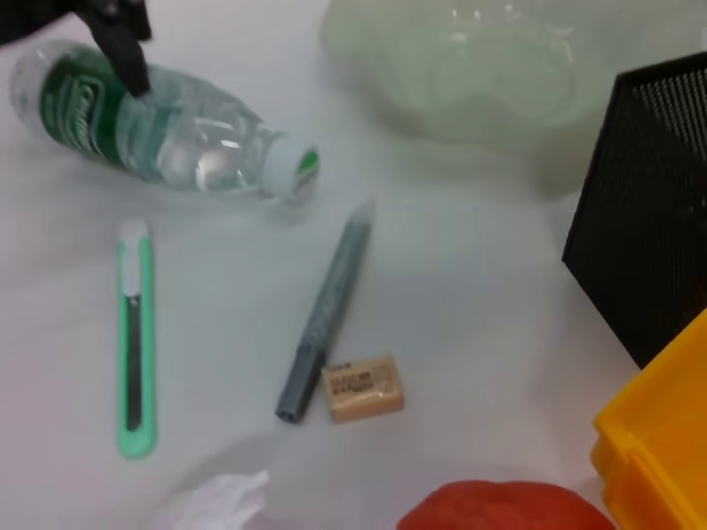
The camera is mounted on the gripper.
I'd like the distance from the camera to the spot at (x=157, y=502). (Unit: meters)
0.264
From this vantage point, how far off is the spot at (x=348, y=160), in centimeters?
39.0
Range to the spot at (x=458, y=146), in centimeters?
39.4
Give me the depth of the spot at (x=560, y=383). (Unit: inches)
11.5
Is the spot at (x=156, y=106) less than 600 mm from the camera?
yes
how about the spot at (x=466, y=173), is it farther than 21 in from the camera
no
